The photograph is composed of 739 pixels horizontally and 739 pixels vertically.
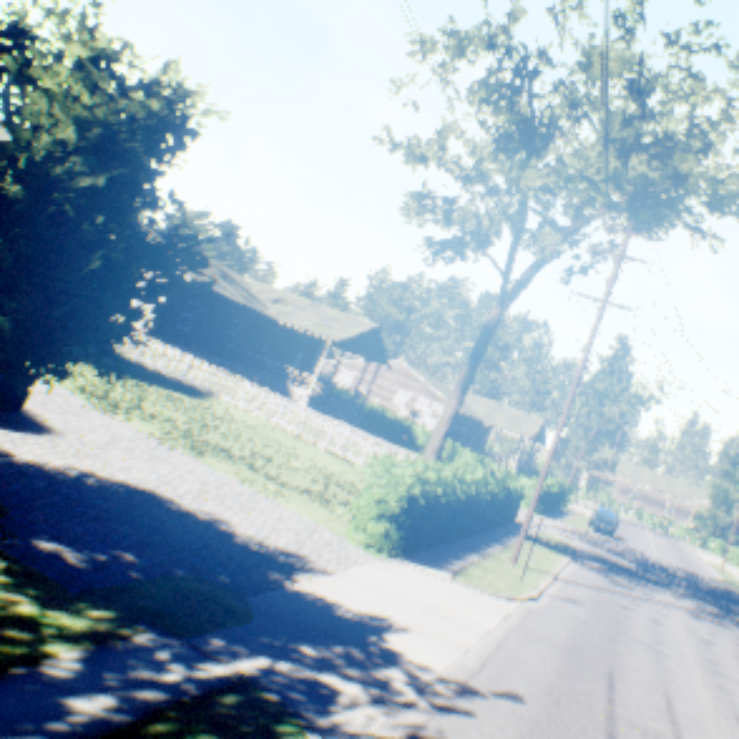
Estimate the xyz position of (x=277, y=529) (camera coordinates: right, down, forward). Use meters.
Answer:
(-1.74, 3.31, 18.68)

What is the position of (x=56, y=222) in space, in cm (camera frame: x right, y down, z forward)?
(-343, -175, 999)

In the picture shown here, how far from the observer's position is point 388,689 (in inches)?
449

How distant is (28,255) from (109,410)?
14325 mm

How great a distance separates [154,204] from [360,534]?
12.0 m

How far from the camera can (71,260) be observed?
10.4 metres

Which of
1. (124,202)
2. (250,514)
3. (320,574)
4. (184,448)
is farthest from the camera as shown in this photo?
(184,448)

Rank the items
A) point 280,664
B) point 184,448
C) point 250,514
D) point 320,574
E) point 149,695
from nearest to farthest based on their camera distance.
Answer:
1. point 149,695
2. point 280,664
3. point 320,574
4. point 250,514
5. point 184,448

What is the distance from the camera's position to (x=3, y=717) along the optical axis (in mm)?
7790

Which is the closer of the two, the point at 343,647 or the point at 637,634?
the point at 343,647

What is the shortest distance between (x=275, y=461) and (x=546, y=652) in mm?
14531

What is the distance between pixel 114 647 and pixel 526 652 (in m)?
8.53

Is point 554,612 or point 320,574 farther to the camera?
point 554,612

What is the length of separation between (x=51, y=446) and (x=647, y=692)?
41.0 feet

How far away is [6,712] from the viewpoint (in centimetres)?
788

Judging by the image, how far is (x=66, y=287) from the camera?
33.6 ft

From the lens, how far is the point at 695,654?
70.6 feet

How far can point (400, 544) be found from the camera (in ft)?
66.4

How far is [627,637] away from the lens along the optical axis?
20.8 m

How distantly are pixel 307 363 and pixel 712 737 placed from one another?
49.5 m

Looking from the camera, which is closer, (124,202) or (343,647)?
(124,202)

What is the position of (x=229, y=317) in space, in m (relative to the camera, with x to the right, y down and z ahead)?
(-7.68, -3.32, 50.17)

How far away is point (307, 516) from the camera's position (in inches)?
842
